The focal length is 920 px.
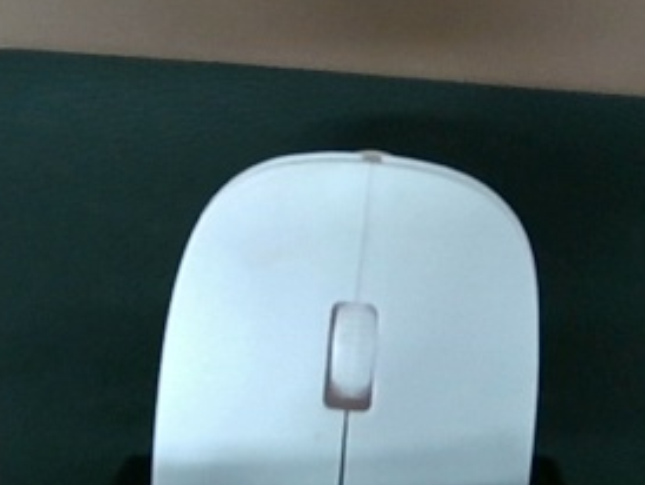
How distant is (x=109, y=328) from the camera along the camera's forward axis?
0.210 metres

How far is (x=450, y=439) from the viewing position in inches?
5.56

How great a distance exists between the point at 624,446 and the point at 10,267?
0.145 meters

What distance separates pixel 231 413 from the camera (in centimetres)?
14.2

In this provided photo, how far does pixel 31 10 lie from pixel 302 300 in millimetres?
88

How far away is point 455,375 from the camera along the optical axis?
0.460 ft

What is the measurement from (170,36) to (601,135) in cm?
8.9

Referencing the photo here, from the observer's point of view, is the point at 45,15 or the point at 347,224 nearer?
the point at 347,224

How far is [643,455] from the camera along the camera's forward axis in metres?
0.213

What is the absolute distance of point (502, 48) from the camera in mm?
177

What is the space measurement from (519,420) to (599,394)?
74mm

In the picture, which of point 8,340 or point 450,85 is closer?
point 450,85

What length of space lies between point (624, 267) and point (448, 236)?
0.072m

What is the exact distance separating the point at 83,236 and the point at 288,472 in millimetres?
83

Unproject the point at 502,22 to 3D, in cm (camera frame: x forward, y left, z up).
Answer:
(17.5, -3.6, 4.3)

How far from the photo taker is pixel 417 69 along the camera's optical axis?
0.180 m

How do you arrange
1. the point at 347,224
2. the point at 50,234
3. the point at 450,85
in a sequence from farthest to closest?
1. the point at 50,234
2. the point at 450,85
3. the point at 347,224

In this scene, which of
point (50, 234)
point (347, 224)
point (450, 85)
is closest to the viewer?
point (347, 224)

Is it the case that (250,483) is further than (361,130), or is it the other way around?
(361,130)

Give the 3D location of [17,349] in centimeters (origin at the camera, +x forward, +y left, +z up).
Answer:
(21.4, 6.8, -2.4)

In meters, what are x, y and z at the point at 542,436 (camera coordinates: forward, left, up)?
(0.213, -0.051, -0.045)

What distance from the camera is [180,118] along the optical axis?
0.618 feet

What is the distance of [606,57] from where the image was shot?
0.176 m
